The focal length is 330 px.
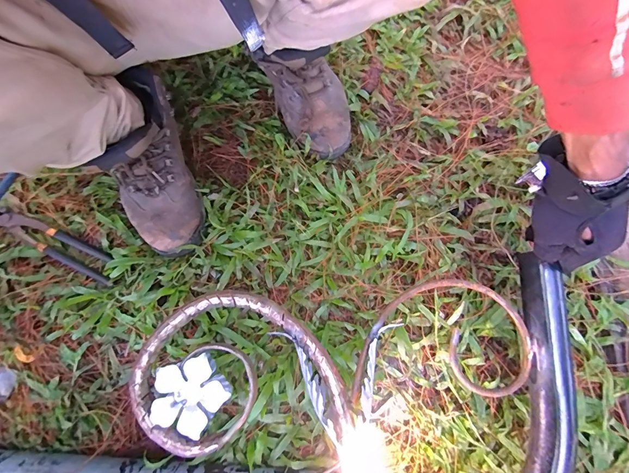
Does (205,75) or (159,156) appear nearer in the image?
(159,156)

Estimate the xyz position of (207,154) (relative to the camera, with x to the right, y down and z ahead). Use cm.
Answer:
(-17.9, -13.7, 55.9)

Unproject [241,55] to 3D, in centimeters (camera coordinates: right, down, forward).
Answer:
(-12.8, -31.7, 58.9)

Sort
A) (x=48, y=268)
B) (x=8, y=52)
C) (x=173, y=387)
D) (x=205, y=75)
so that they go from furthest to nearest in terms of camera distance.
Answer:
(x=205, y=75) → (x=48, y=268) → (x=173, y=387) → (x=8, y=52)

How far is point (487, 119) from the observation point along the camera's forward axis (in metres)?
0.568

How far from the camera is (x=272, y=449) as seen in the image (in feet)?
1.387

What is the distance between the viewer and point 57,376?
17.58 inches

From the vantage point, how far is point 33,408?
1.421ft

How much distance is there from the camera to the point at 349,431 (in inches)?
14.41

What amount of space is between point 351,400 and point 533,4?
1.300ft

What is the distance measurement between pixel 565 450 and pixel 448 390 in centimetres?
13.0

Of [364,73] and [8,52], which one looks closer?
[8,52]

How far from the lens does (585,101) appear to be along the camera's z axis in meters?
0.268

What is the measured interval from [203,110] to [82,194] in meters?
0.232

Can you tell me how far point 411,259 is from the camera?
0.494 meters

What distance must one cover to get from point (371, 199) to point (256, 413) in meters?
0.351

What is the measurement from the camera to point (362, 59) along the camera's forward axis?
0.599 metres

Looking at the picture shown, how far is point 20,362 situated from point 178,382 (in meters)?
0.261

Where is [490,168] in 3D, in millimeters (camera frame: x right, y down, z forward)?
(295, -114, 562)

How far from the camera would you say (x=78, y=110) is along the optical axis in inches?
12.82

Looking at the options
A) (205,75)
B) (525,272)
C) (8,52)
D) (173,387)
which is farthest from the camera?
(205,75)

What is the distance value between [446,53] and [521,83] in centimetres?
13.8
